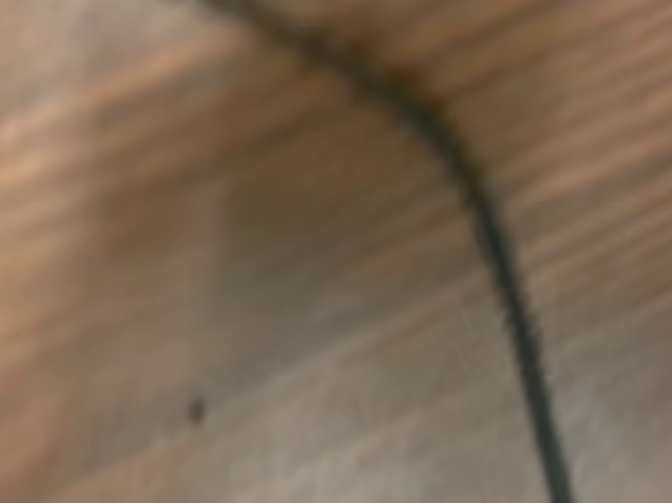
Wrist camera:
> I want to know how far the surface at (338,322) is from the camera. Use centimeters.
20.3 cm
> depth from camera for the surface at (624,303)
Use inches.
8.0 in
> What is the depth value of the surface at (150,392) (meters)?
0.206 m
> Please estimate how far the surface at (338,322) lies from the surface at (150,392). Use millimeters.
47 mm
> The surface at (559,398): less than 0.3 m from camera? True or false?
true
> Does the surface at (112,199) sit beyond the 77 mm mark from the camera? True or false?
true
